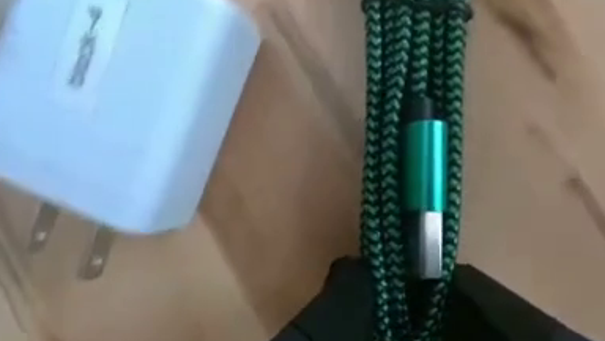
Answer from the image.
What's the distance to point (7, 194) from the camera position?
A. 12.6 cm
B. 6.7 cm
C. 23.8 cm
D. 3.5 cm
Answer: A. 12.6 cm
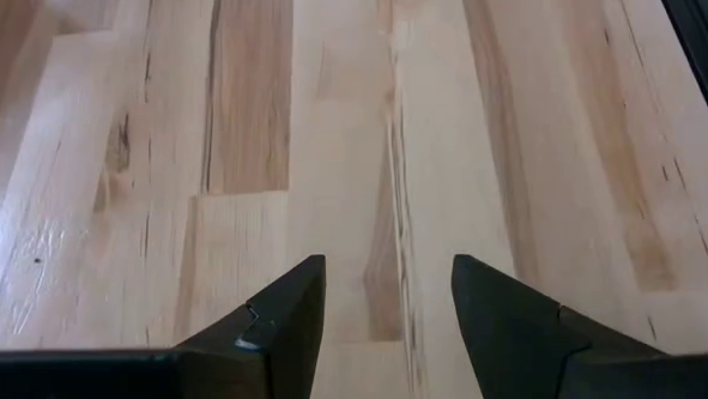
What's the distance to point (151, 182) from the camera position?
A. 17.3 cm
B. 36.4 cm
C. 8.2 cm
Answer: A. 17.3 cm
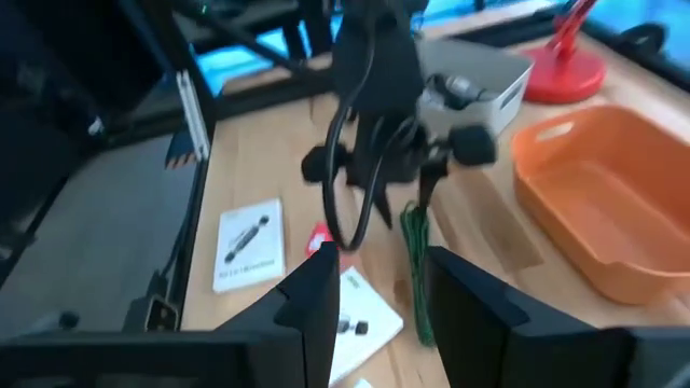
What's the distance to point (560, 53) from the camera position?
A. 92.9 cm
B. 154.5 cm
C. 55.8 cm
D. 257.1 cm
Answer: C. 55.8 cm
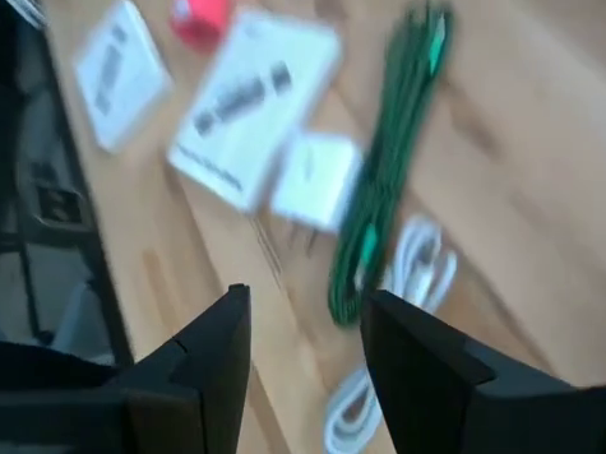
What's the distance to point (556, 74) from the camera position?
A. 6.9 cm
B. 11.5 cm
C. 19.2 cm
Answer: C. 19.2 cm
